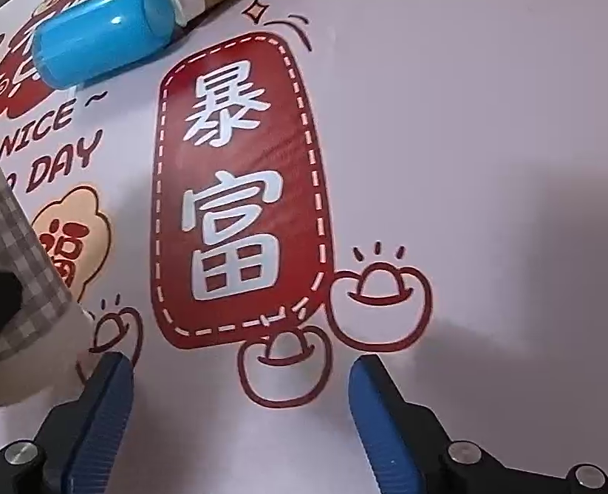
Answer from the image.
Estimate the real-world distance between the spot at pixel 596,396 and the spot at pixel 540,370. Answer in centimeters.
2.6 cm
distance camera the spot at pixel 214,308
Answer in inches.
7.8 in
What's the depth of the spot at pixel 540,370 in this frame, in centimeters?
15.0 cm
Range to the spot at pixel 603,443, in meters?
0.129 m
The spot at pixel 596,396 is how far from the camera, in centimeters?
13.8 cm
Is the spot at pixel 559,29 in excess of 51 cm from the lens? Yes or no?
no
